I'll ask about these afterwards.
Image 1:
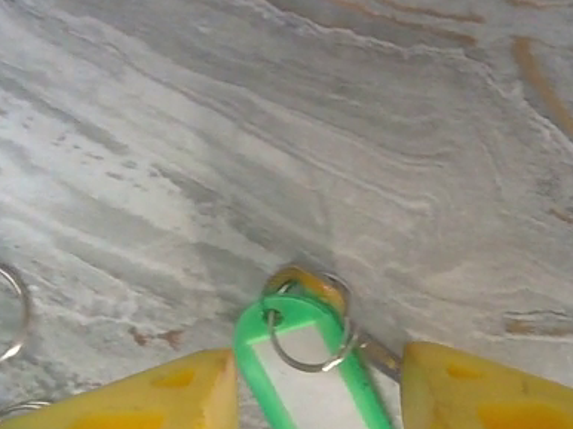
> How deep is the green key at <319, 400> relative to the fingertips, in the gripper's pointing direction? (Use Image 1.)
11 mm.
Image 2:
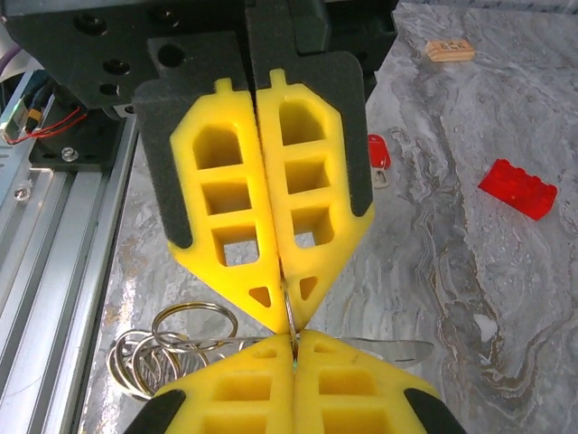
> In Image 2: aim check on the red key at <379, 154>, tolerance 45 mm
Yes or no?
No.
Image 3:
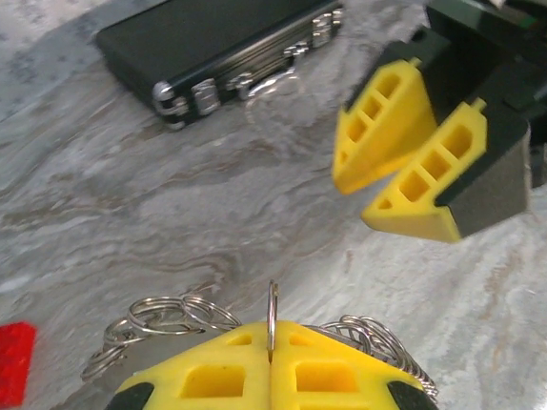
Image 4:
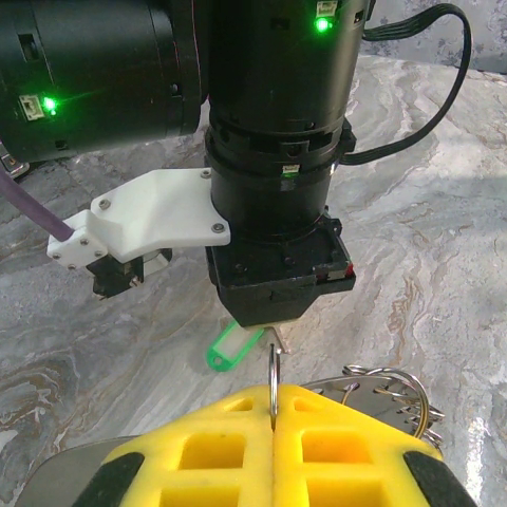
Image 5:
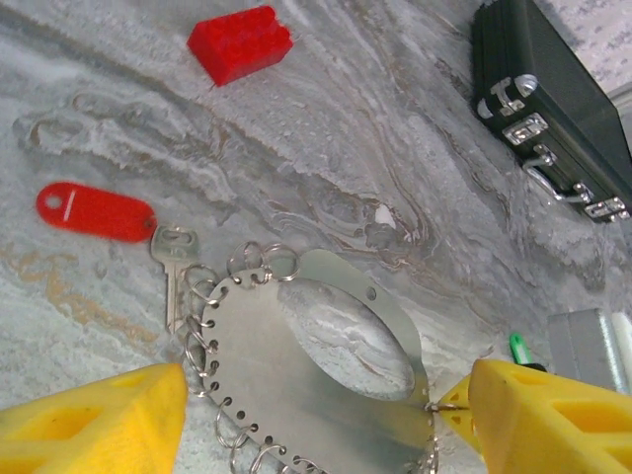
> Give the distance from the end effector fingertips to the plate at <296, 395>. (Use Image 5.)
129 mm.
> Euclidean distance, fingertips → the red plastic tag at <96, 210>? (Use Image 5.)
139 mm.
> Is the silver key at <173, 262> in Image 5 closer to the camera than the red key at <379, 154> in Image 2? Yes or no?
Yes.
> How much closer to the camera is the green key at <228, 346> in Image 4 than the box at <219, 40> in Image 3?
202 mm.
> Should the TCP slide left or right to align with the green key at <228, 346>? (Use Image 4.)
Left.
